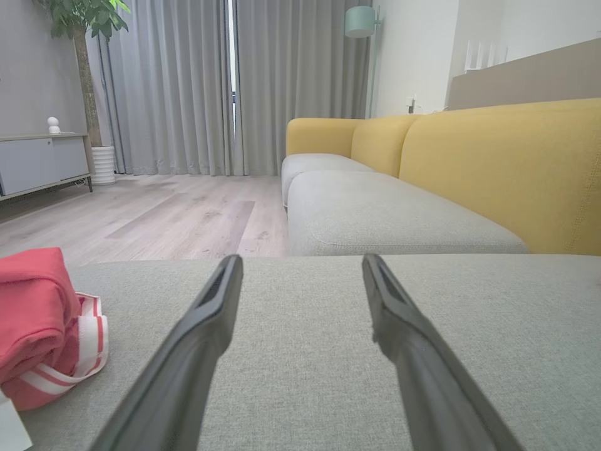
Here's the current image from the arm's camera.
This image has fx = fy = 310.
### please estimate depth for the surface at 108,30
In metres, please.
About 2.60 m

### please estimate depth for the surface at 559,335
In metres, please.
About 0.30 m

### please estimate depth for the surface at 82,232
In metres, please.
About 1.68 m

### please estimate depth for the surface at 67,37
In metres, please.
About 2.79 m

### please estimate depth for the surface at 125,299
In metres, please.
About 0.36 m

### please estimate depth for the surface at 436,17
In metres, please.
About 1.94 m

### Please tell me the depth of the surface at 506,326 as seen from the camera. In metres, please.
About 0.31 m

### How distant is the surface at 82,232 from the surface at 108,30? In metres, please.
About 1.99 m

